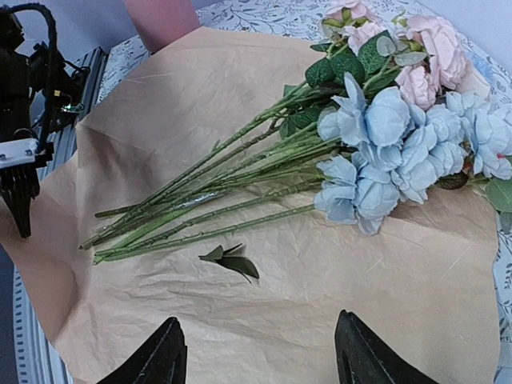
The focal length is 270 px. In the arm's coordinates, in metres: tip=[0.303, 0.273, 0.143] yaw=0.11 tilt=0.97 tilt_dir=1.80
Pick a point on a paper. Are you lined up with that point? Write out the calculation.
Paper: at (417, 280)
Going straight down, the gripper lands at: (285, 330)
Error right in the picture ~ 0.115 m
Error up in the picture ~ 0.029 m
Picture right, in the arm's axes = (cos(yaw), sin(yaw)) = (cos(0.11), sin(0.11)) = (0.994, 0.110)
Picture up, in the arm's axes = (-sin(yaw), cos(yaw)) = (-0.110, 0.994)
Move = error right * picture right + error up * picture up = 0.115 * (0.994, 0.110) + 0.029 * (-0.110, 0.994) = (0.111, 0.041) m
Target = tip + move = (0.303, 0.273) + (0.111, 0.041) = (0.414, 0.314) m
Length of the move = sqrt(0.111**2 + 0.041**2) = 0.118 m
Lined up (within 0.02 m)? 0.118 >= 0.02, so no
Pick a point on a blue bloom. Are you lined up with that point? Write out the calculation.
Blue bloom: at (360, 194)
Going straight down, the gripper lands at: (285, 330)
Error right in the picture ~ 0.066 m
Error up in the picture ~ 0.096 m
Picture right, in the arm's axes = (cos(yaw), sin(yaw)) = (cos(0.11), sin(0.11)) = (0.994, 0.110)
Picture up, in the arm's axes = (-sin(yaw), cos(yaw)) = (-0.110, 0.994)
Move = error right * picture right + error up * picture up = 0.066 * (0.994, 0.110) + 0.096 * (-0.110, 0.994) = (0.055, 0.103) m
Target = tip + move = (0.303, 0.273) + (0.055, 0.103) = (0.358, 0.376) m
Length of the move = sqrt(0.055**2 + 0.103**2) = 0.117 m
Lined up (within 0.02 m)? 0.117 >= 0.02, so no
